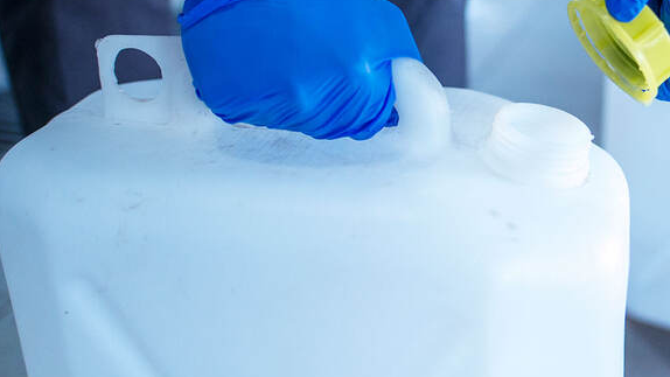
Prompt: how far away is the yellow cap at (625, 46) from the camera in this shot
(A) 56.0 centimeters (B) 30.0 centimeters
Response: (A)

